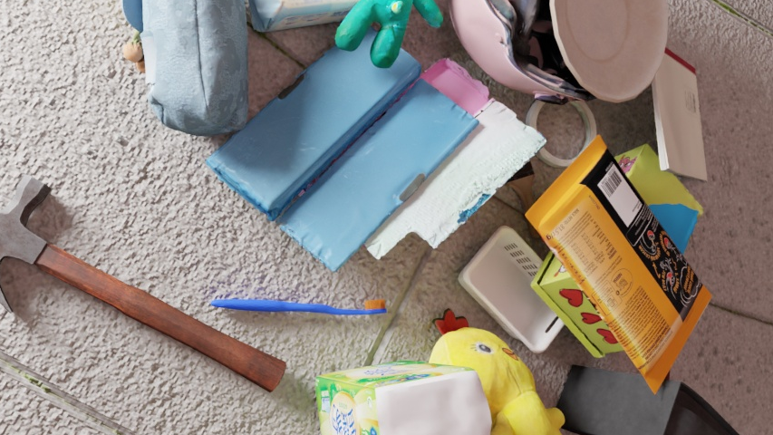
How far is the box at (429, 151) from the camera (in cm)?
86.8
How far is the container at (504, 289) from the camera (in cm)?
92.0
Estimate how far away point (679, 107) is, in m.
0.990
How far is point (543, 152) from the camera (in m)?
0.990
